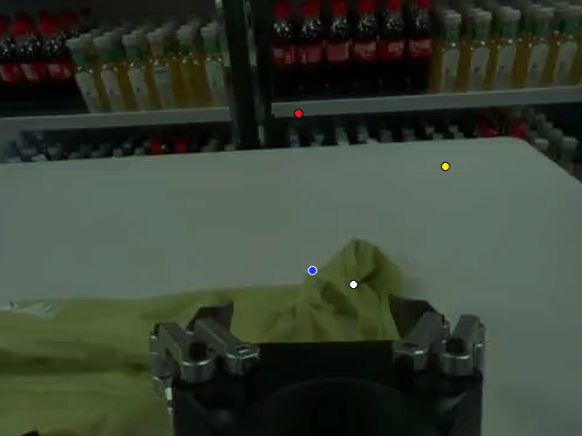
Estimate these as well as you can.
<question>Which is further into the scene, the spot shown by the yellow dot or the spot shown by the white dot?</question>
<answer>The spot shown by the yellow dot.</answer>
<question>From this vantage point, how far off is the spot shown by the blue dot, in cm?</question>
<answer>Roughly 37.3 cm.</answer>
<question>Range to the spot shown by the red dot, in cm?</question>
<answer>Roughly 108.8 cm.</answer>
